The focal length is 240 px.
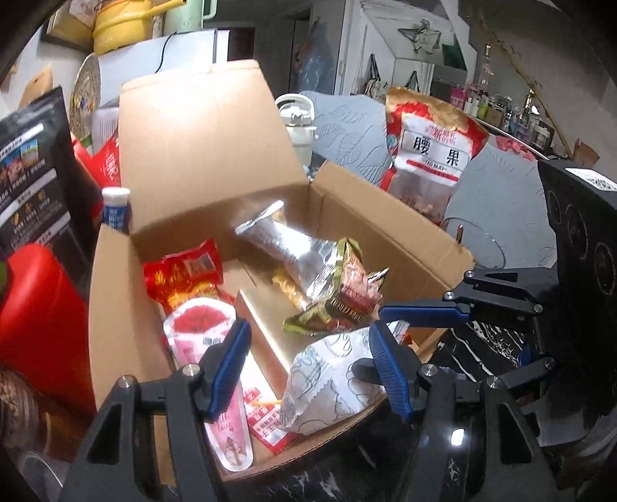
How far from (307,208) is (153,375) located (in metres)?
0.28

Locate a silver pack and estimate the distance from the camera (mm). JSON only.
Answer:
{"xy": [285, 243], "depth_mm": 238}

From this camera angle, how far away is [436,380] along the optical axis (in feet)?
0.21

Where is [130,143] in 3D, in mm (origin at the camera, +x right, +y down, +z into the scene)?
(-212, -140, 197)

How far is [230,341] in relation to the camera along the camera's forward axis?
0.297 ft

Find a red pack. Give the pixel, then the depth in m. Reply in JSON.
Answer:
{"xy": [185, 274], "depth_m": 0.216}

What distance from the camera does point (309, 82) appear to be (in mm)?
1619

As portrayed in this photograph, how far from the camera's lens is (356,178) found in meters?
0.25

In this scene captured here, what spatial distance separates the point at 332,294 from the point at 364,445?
0.14 metres

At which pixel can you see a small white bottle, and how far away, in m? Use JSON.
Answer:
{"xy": [115, 208], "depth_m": 0.172}

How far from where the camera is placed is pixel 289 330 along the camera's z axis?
0.618ft

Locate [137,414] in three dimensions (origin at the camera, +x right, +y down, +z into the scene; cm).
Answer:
(-5.2, 4.7, 4.7)

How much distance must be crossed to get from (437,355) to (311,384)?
190 mm

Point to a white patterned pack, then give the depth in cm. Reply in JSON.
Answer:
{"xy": [327, 382], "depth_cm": 11.4}

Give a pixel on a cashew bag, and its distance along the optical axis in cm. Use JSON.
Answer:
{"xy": [428, 154], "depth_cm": 28.1}

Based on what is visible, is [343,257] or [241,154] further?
[241,154]

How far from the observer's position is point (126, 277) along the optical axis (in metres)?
0.15

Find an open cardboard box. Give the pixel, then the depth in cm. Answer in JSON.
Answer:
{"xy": [127, 309], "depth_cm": 13.2}

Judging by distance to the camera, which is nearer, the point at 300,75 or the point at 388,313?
the point at 388,313

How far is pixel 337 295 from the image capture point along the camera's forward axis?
18.8cm

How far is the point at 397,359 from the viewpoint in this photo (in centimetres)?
8.2

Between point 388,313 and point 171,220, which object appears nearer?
point 388,313

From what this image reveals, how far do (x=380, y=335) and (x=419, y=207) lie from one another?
278mm
